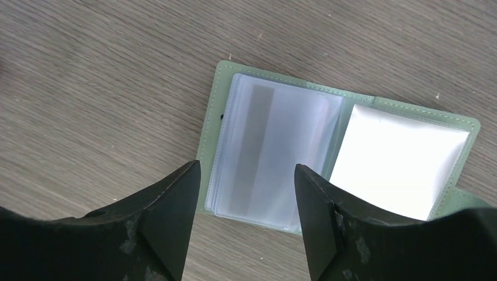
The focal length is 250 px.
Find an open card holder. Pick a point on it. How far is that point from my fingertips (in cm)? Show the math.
Where the fingertips would meet: at (244, 170), depth ~ 14.9 cm
Open card holder: at (269, 152), depth ~ 16.2 cm
Forward = object depth - fingertip depth = 16.2 - 14.9 = 1.3 cm
Right of the fingertips ~ 1.6 cm
Down from the fingertips ~ -1.0 cm
Distance = sqrt(forward**2 + right**2 + down**2) = sqrt(1.3**2 + 1.6**2 + (-1.0)**2) = 2.3 cm
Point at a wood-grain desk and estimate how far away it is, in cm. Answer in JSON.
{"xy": [88, 70], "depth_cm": 16.9}
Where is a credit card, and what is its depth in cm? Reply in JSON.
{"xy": [255, 146], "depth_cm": 16.2}
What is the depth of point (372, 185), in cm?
15.7
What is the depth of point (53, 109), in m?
0.175
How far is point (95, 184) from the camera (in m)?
0.182
